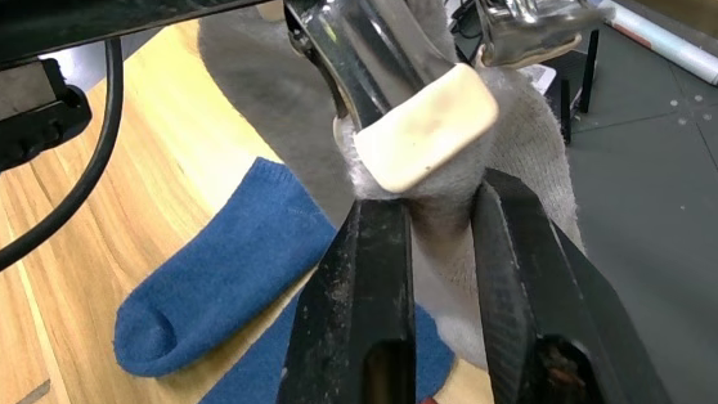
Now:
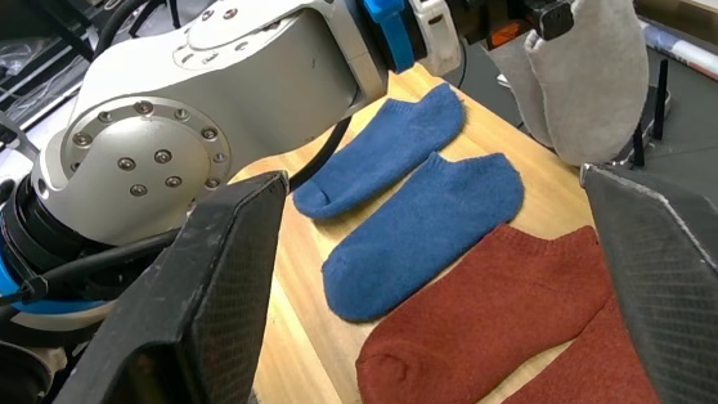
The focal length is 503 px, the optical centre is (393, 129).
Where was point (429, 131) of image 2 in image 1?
[317, 219]
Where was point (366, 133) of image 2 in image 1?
[228, 211]
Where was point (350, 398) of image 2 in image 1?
out of view
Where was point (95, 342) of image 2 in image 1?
on the gripper
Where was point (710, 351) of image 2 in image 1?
on the gripper
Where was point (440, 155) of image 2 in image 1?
hidden
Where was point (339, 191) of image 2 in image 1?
[189, 317]
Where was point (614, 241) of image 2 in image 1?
on the gripper
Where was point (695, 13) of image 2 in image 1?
out of view
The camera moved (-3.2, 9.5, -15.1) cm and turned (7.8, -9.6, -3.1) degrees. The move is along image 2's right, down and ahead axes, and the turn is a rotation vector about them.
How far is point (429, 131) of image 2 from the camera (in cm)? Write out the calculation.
Same point in image 1: (317, 219)
Lens distortion: small
Corrected for the turn = (317, 219) rotated by (-7.8, 9.6, 3.1) degrees = (394, 288)
Disparity in y = 288 - 131 = 157 px
Pixels from centre = 288 - 129 = 159 px
Depth = (focal length * move down - pixels from centre * move ahead) / disparity = (503 * 9.5 - 159 * (-15.1)) / 157 = (4778.5 - (-2400.9)) / 157 = 7179.4 / 157 = 45.7 cm
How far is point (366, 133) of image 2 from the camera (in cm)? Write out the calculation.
Same point in image 1: (228, 211)
Lens distortion: small
Corrected for the turn = (228, 211) rotated by (-7.8, 9.6, 3.1) degrees = (308, 272)
Disparity in y = 272 - 133 = 139 px
Pixels from centre = 272 - 129 = 143 px
Depth = (focal length * move down - pixels from centre * move ahead) / disparity = (503 * 9.5 - 143 * (-15.1)) / 139 = (4778.5 - (-2159.3)) / 139 = 6937.8 / 139 = 49.9 cm
